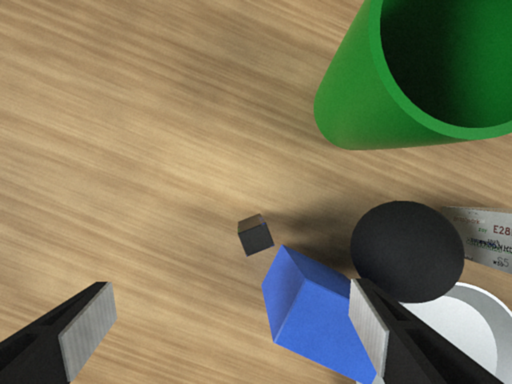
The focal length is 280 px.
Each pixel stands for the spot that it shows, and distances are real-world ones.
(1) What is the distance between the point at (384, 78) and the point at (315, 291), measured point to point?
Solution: 9.9 cm
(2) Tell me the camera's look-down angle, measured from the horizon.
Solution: 86 deg
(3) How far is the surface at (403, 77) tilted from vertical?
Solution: 6 deg
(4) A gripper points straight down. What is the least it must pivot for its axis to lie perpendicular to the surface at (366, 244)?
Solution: 70 deg
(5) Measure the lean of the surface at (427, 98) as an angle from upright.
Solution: 5 deg
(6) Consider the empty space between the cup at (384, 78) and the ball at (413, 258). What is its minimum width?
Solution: 3.5 cm
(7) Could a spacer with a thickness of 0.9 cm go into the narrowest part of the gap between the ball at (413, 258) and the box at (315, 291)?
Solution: no
